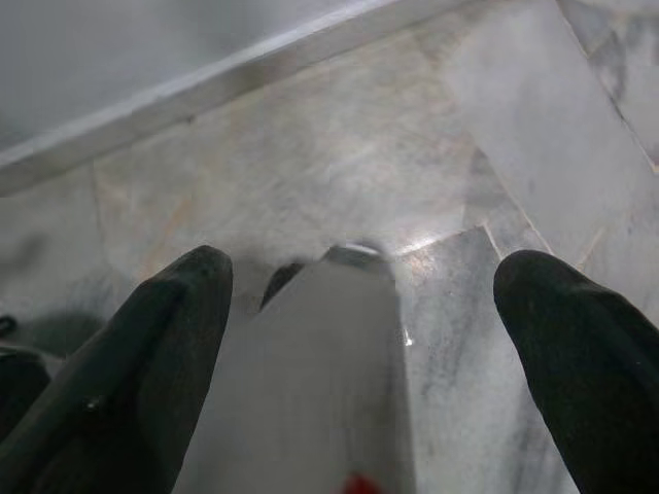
Query: what depth is the surface at (637, 116) at
Use inches. Roughly is fine.
Result: about 24 inches
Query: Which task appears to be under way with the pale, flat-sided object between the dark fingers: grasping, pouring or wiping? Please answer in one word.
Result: Grasping
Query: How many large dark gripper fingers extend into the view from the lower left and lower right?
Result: There are two large dark gripper fingers.
Query: How far is the surface at (482, 254) away from the marble floor at (340, 165), in inches? Roughly is fine.
Result: about 10 inches
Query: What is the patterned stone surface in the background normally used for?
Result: It is normally used as flooring for people to walk on.
